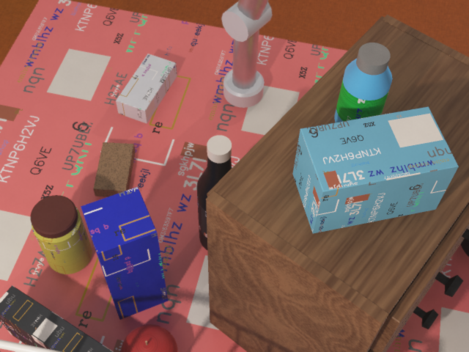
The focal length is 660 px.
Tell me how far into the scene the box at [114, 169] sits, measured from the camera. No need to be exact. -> 1028 mm
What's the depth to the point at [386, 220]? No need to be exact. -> 634 mm
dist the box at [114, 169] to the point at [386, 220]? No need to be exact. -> 519 mm
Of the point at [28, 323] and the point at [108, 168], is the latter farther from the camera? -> yes
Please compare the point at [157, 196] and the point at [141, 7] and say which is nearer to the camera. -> the point at [157, 196]
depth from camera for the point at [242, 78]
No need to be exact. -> 1086 mm
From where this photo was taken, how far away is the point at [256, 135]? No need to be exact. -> 1098 mm
